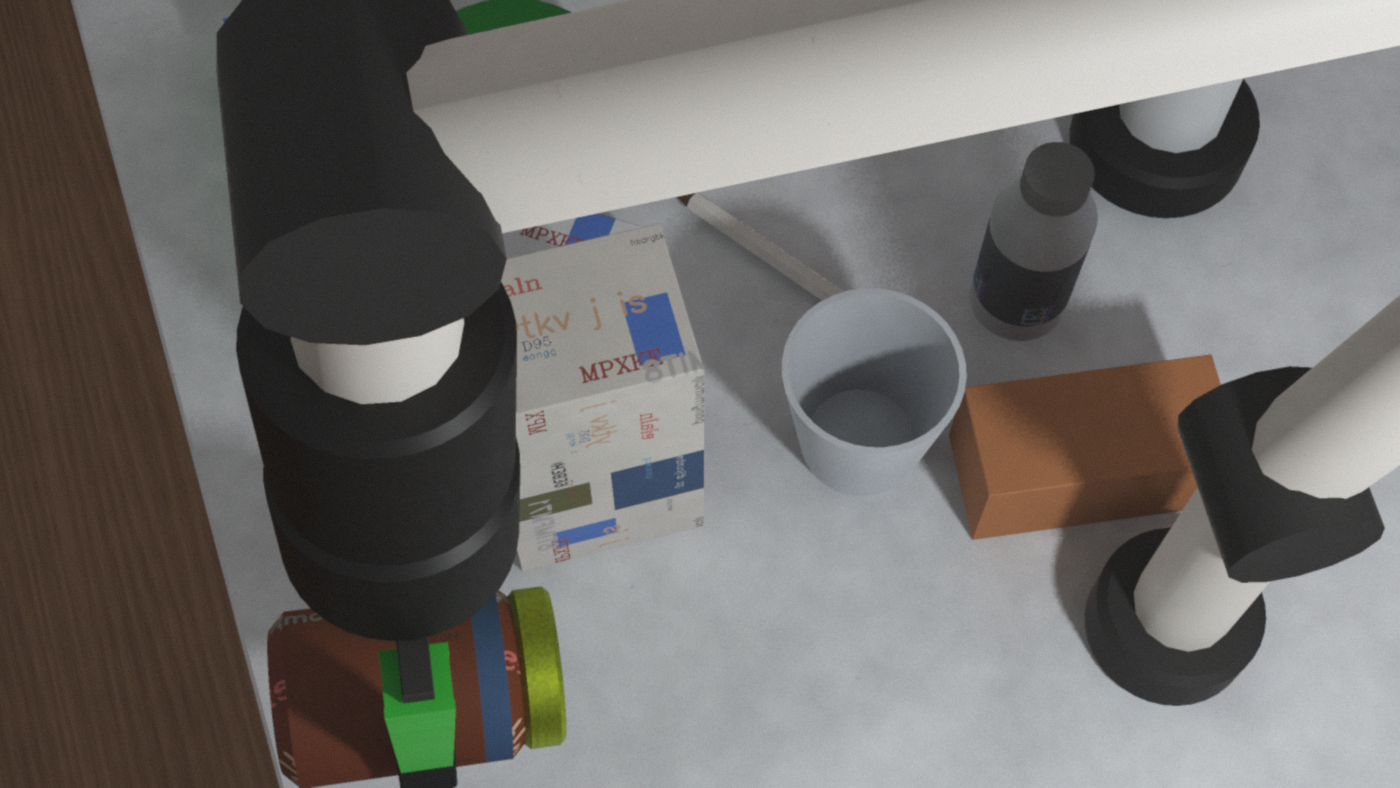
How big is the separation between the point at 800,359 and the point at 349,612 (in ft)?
1.077

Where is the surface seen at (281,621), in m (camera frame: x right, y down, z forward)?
(-0.151, 0.082, 0.653)

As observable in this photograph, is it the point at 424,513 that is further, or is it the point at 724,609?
the point at 724,609

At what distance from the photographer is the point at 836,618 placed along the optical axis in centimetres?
81.4

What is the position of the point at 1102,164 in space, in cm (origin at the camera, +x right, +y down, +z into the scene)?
(19.6, -11.2, 88.5)

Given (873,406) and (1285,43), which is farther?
(873,406)

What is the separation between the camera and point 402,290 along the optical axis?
0.384 m

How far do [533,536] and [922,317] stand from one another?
19.6 cm

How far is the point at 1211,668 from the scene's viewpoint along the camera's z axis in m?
0.768

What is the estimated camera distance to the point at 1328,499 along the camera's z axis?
0.620 metres

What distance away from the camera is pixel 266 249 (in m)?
0.359

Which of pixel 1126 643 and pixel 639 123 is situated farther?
pixel 1126 643

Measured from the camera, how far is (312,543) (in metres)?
0.494

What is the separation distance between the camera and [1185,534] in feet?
2.292

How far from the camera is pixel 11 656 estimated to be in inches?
68.85

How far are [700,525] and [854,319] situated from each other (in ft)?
0.386

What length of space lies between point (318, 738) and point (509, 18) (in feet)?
1.405
